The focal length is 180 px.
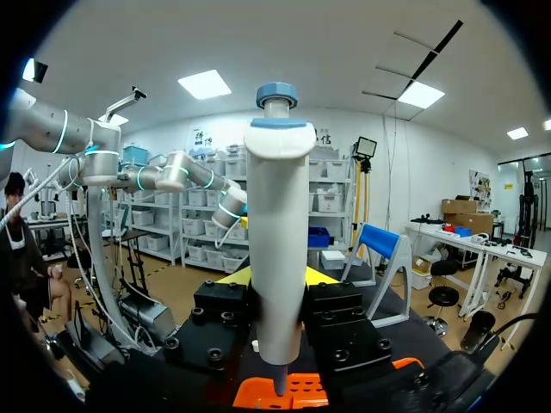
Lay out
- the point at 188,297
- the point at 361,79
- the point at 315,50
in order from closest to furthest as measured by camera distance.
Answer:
the point at 315,50 → the point at 188,297 → the point at 361,79

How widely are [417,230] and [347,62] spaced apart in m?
2.294

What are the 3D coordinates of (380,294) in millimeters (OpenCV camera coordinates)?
(258, 237, 364)

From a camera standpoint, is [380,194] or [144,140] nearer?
[380,194]

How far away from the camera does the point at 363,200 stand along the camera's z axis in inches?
100.62

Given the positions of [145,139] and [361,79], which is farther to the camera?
[145,139]

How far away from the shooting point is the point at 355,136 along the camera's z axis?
2.623 metres

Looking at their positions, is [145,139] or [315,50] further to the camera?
[145,139]

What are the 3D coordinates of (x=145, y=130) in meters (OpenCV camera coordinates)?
(-3.058, -1.625, 3.097)

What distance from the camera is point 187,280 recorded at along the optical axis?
78.28 inches

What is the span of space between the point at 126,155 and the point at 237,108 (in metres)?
2.508

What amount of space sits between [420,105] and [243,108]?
297.1cm

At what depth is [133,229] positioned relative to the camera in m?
2.611

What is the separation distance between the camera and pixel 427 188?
2475 millimetres

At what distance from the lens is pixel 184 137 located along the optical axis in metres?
2.958

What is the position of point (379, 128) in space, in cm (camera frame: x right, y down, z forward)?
(169.3, -123.3, 257.4)

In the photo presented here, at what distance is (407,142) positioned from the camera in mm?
2521

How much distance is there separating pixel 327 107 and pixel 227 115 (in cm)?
172.0

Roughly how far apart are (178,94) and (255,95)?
120.9 cm

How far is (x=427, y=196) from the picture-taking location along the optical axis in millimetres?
2475

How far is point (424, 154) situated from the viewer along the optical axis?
8.119ft

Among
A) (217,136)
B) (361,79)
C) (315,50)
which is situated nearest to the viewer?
(315,50)

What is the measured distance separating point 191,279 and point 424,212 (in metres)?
3.885
